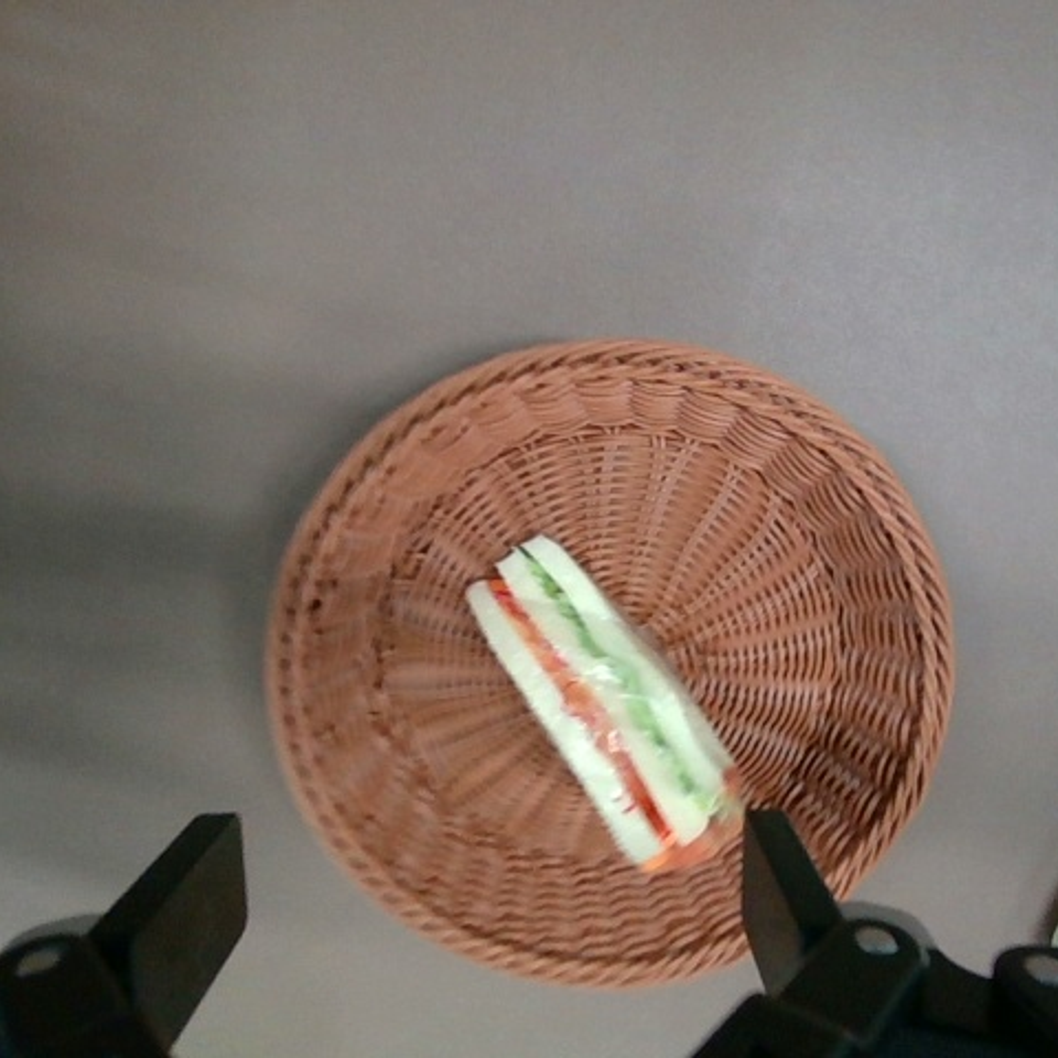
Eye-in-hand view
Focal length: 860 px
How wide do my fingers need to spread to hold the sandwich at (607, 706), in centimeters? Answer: I'd estimate 5.6 cm.
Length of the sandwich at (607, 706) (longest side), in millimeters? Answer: close to 152 mm
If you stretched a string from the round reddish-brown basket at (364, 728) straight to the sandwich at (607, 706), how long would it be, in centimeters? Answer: Somewhere around 12.6 cm.
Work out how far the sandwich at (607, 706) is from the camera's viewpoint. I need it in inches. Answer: Roughly 13.5 in from the viewpoint.
